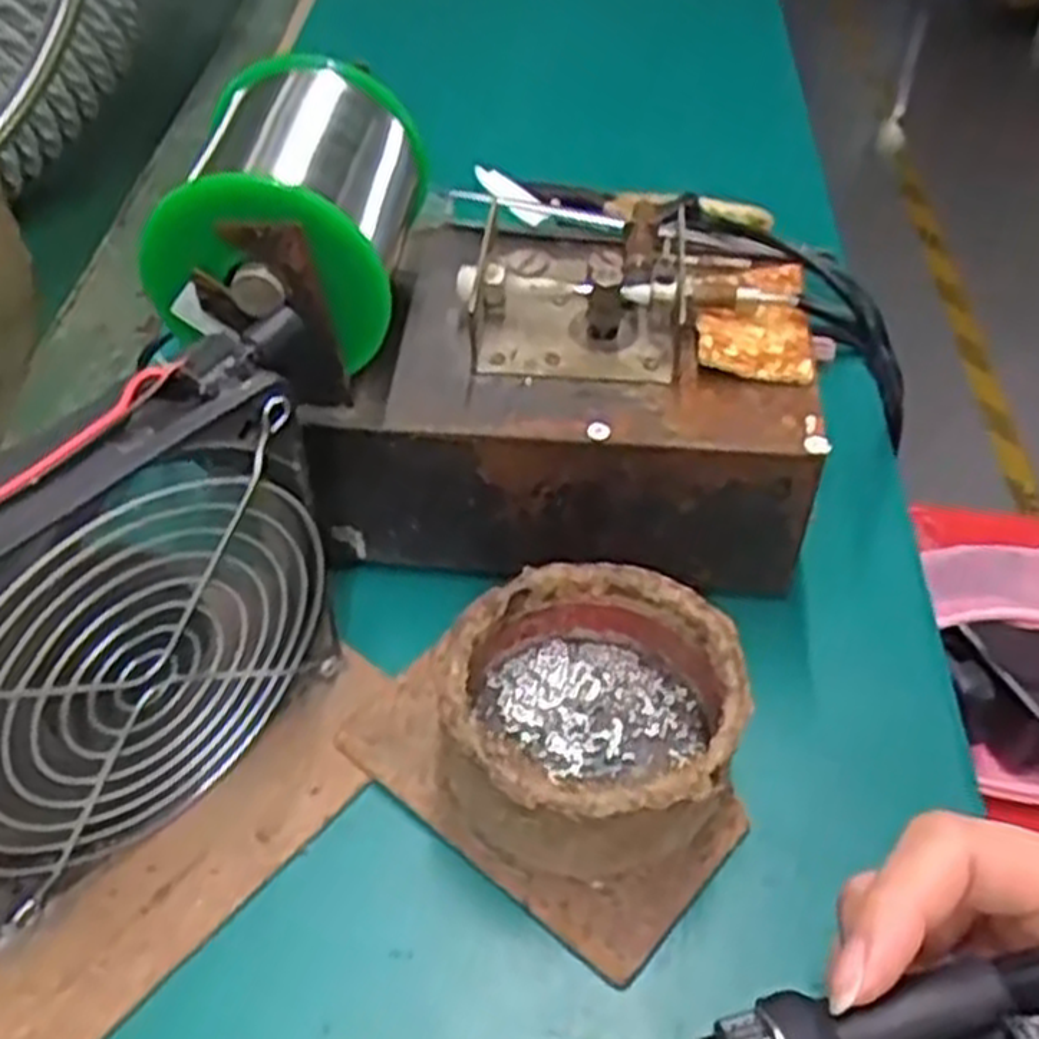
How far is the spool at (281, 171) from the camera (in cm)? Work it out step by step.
Opposite edges: (274, 57), (196, 339)
Physical size: about 8.9 cm
Size in the image = sqrt((274 - 196)^2 + (339 - 57)^2) = 293 px
Focal length: about 1060 px
Distance = focal length * physical size / size in the image = 1060 * 8.9 / 293 = 32.2 cm
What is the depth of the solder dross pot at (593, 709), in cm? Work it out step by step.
Opposite edges: (438, 693), (751, 693)
Physical size: about 8.9 cm
Size in the image = 751 - 438 = 313 px
Distance = focal length * physical size / size in the image = 1060 * 8.9 / 313 = 30.1 cm
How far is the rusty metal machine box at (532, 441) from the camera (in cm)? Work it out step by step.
Opposite edges: (304, 408), (827, 451)
Physical size: about 18.0 cm
Size in the image = sqrt((827 - 304)^2 + (451 - 408)^2) = 525 px
Distance = focal length * physical size / size in the image = 1060 * 18.0 / 525 = 36.3 cm
